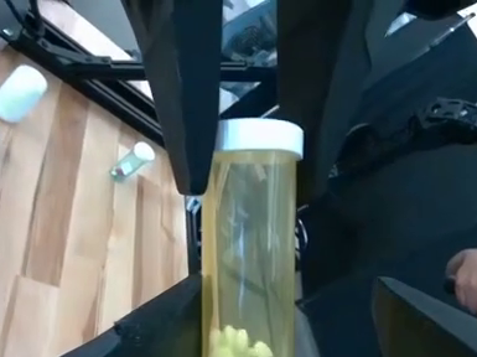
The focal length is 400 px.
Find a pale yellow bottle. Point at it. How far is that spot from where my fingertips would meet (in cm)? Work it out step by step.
Where the fingertips would meet: pixel (297, 296), depth ≈ 11.0 cm
Pale yellow bottle: pixel (250, 192), depth ≈ 9.8 cm
Ahead = object depth - fingertip depth = 9.8 - 11.0 = -1.2 cm
Right of the fingertips ≈ -1.2 cm
Down from the fingertips ≈ -2.7 cm
Distance = √(ahead² + right² + down²) = √((-1.2)² + (-1.2)² + (-2.7)²) = 3.2 cm
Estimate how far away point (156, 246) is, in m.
0.546
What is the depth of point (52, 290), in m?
0.394
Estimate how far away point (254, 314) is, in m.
0.098
